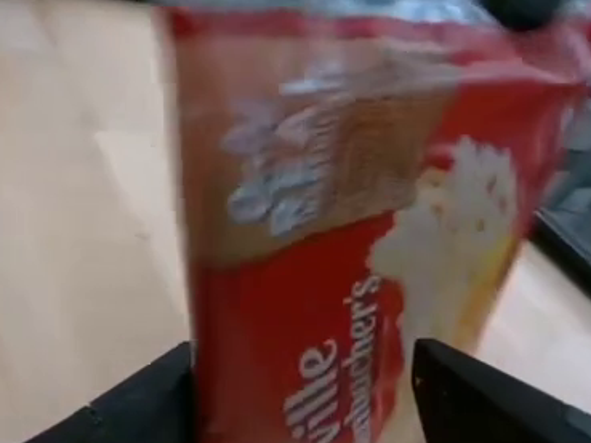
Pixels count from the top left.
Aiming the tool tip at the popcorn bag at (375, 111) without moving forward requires 0.7 cm right and 5.1 cm up.
